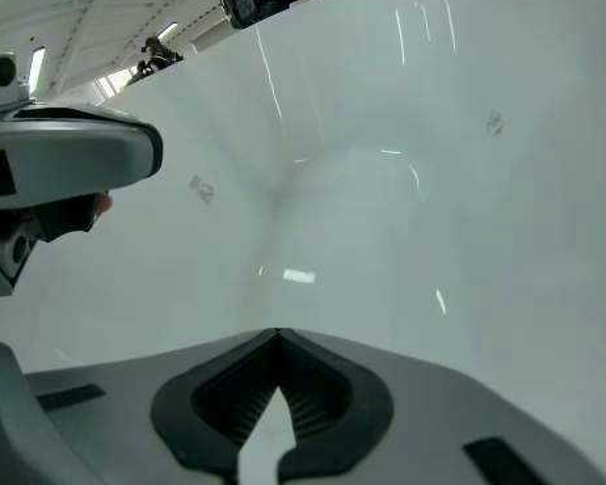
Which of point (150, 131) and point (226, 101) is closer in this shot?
point (150, 131)

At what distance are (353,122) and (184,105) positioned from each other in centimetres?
51.8

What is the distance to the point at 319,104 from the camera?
58.9 centimetres

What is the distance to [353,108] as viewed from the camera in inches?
22.63

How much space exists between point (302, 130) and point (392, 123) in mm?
292

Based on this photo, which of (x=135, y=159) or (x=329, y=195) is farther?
(x=329, y=195)

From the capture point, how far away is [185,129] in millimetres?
354

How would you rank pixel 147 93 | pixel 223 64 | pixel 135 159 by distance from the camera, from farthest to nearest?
pixel 223 64 > pixel 147 93 > pixel 135 159

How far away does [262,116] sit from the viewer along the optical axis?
1.782 ft

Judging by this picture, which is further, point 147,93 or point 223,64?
point 223,64

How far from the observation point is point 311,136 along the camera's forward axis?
0.627 meters

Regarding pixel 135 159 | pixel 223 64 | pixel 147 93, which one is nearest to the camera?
pixel 135 159

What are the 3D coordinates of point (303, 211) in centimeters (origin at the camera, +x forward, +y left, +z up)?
(53.6, -0.2, 8.3)

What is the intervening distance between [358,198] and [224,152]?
0.369m

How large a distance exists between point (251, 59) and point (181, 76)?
0.286m

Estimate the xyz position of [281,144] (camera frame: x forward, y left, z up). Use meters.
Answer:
(0.598, 0.067, 0.317)

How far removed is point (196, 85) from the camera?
0.369 metres

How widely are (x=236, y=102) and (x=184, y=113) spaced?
18.7 centimetres

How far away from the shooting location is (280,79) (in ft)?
1.764

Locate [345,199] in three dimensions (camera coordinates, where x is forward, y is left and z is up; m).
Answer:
(0.521, -0.115, 0.113)

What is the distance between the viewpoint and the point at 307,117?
0.604 meters

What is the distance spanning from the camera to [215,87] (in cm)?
41.8

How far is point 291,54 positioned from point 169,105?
1.554 ft
